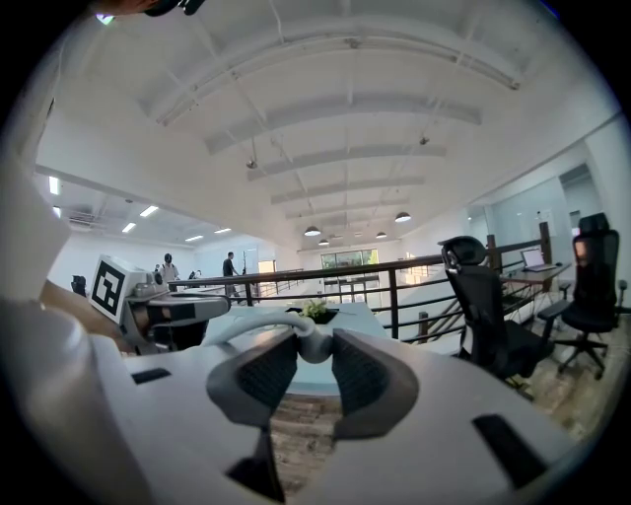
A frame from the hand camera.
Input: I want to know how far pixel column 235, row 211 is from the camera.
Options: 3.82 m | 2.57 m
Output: 3.82 m
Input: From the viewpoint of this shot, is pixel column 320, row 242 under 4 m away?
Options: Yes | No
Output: No
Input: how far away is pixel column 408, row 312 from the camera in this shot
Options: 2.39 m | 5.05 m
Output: 2.39 m
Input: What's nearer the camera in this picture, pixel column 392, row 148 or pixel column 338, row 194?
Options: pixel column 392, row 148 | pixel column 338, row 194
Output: pixel column 392, row 148
